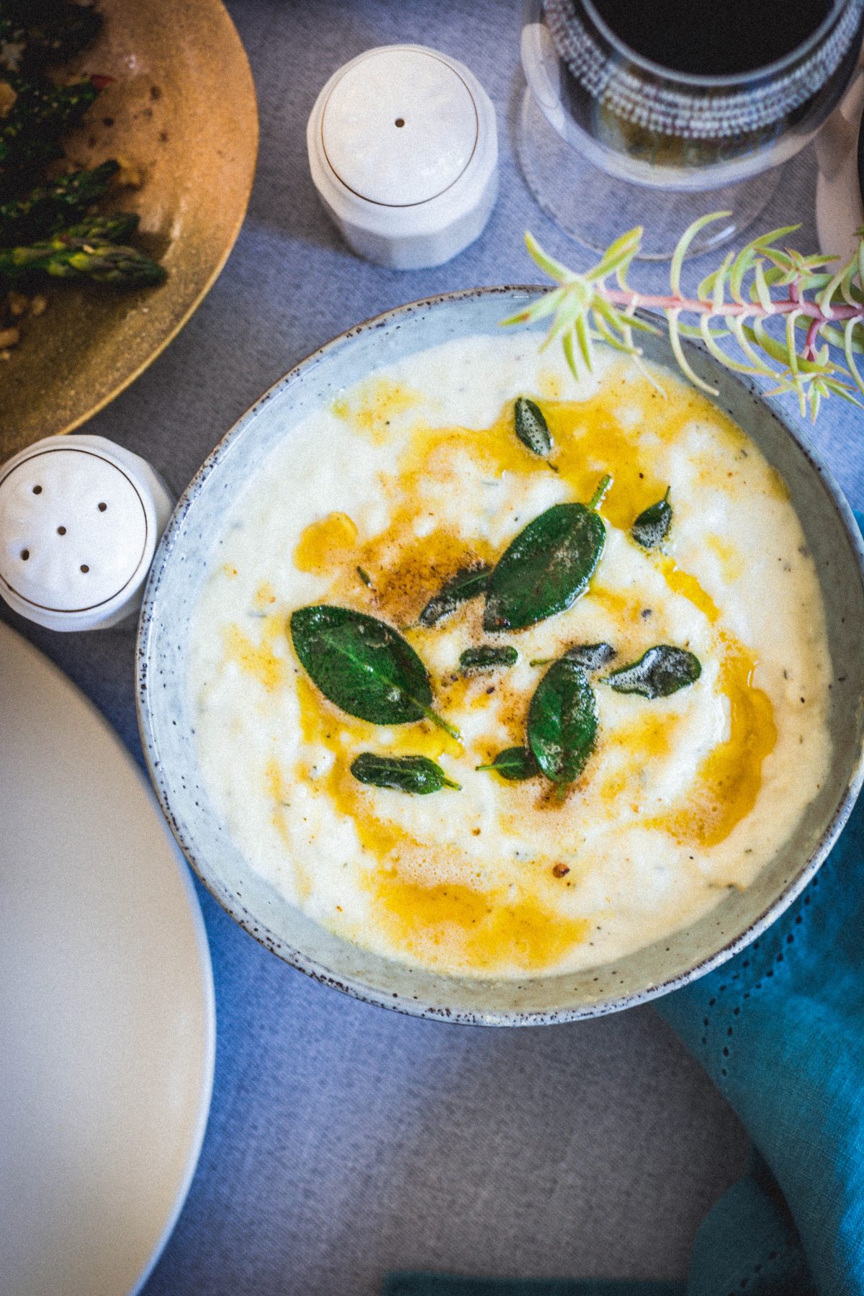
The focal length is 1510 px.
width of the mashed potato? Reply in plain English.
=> Around 6.2 in across.
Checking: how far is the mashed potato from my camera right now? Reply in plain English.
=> I'd say 14.7 in.
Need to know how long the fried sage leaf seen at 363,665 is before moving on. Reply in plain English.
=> 2.0 in, roughly.
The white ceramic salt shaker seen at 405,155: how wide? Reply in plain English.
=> I'd estimate 1.8 in.
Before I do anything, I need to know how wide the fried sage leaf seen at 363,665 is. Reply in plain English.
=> Around 0.9 in, I'd say.
